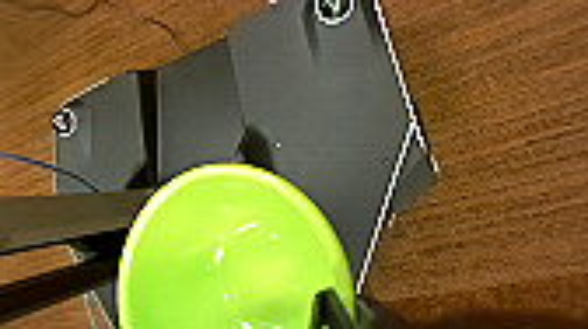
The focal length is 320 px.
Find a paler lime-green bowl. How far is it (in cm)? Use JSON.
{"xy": [232, 253], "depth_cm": 16.6}
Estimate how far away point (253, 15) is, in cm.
49.0
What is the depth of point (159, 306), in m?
0.149
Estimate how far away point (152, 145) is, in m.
0.555
